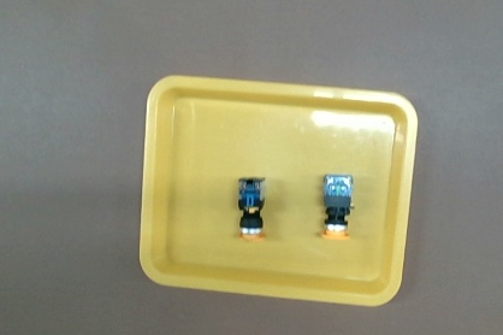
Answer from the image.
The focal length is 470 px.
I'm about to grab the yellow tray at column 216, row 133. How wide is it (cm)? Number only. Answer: 33.1
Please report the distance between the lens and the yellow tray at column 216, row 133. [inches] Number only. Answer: 23.5
